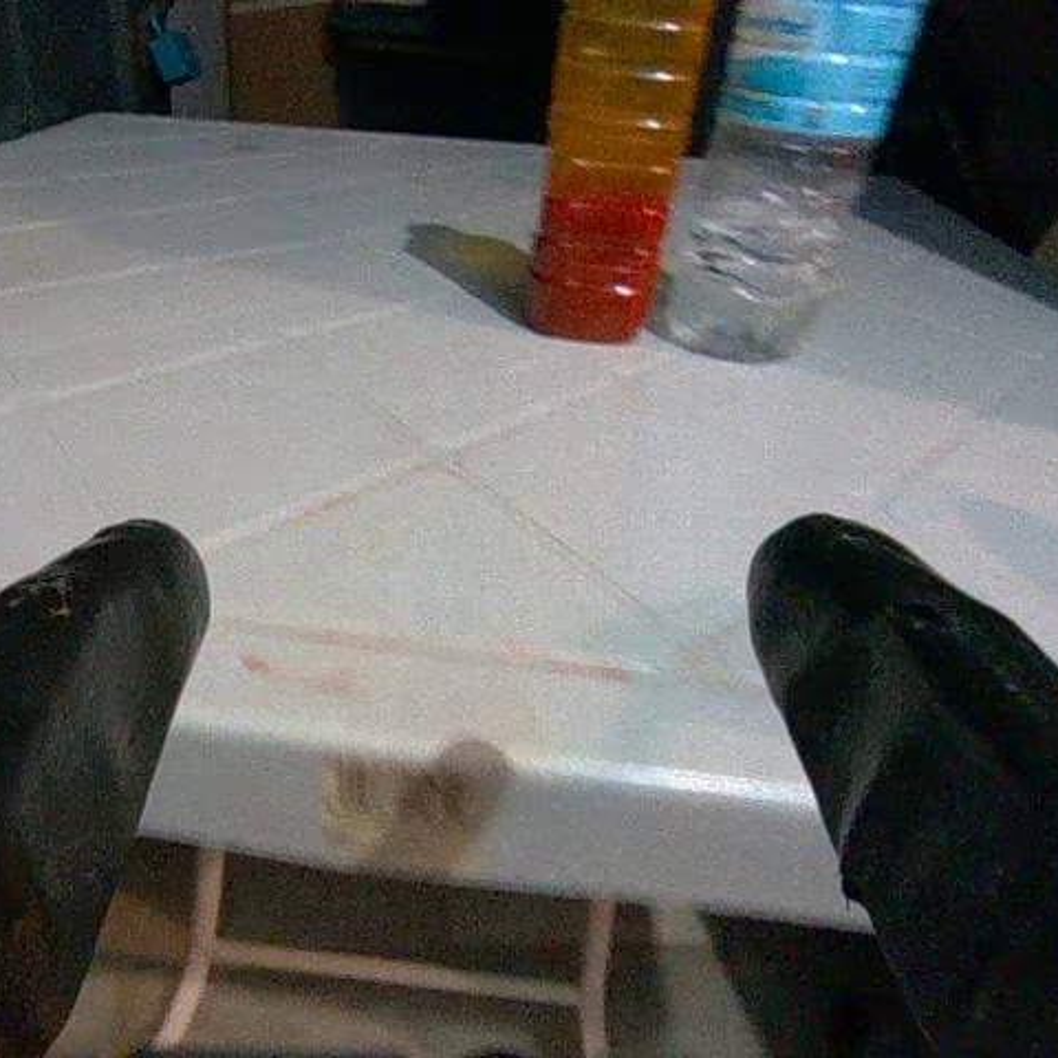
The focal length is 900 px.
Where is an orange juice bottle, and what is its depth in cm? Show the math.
Pixel: (613, 166)
Endpoints: (551, 151), (676, 176)
Apparent span = √((676 - 551)² + (176 - 151)²) = 127 px
True span ≈ 4.9 cm
Depth = focal length · true span / apparent span = 900 · 4.9 / 127 = 34.7 cm
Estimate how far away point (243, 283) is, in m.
0.406
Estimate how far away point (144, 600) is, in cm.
8.6
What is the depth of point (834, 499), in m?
0.266
